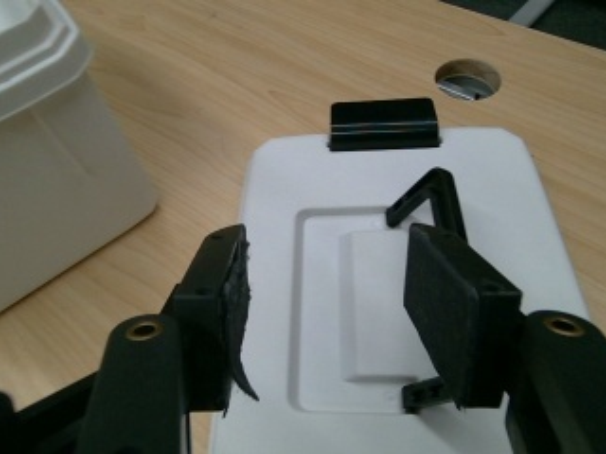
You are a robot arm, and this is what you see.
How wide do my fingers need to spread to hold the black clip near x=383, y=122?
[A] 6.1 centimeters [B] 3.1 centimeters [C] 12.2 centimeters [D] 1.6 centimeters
B
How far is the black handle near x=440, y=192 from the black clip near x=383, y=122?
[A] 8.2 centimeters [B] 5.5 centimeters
A
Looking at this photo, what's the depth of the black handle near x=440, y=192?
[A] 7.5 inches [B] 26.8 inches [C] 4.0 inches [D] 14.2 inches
A
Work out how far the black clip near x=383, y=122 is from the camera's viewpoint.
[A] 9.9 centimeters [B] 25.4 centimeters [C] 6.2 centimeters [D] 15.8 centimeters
B
